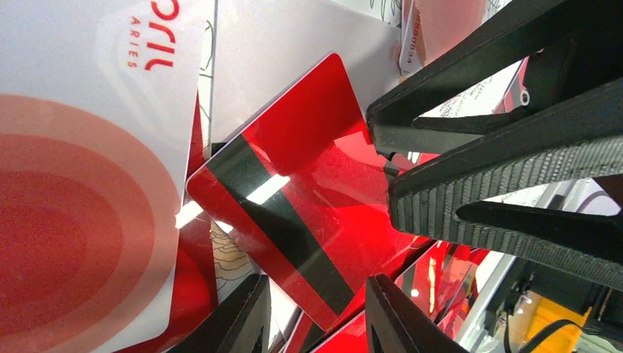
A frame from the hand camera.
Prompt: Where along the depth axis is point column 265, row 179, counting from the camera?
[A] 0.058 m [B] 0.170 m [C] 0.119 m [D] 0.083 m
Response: D

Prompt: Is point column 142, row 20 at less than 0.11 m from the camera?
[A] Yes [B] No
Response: A

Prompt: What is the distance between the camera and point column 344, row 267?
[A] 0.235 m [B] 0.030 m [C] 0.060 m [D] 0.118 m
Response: D

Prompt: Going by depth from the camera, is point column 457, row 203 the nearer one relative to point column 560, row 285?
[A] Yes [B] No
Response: A

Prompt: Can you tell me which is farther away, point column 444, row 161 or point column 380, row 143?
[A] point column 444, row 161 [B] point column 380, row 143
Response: B

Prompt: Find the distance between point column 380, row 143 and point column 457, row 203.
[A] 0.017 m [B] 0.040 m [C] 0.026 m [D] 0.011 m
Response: B

